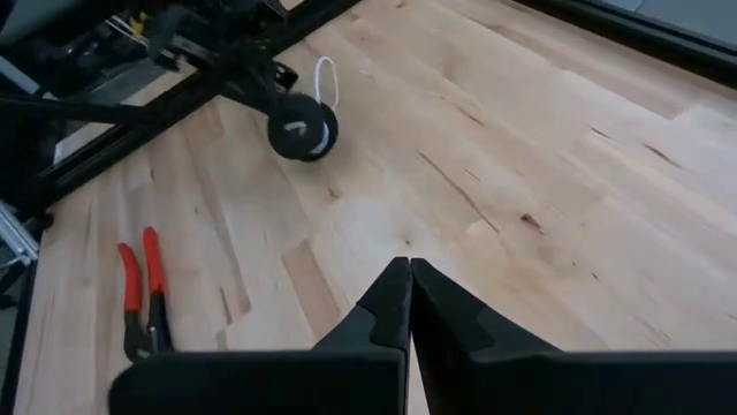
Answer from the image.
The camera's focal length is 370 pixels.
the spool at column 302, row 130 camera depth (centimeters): 37.6
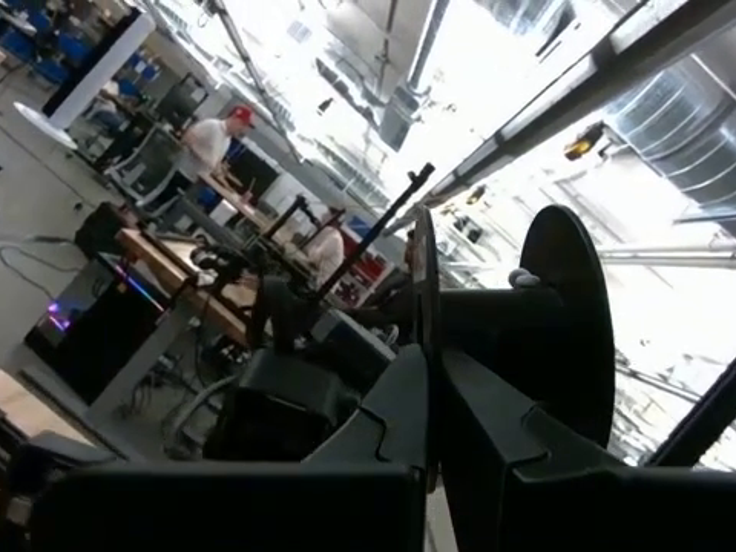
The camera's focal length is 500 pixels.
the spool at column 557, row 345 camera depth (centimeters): 13.1
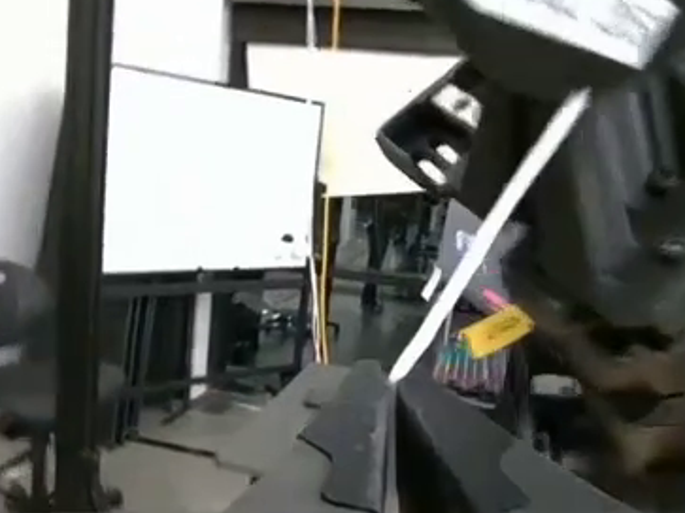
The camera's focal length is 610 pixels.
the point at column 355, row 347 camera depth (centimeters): 353.8
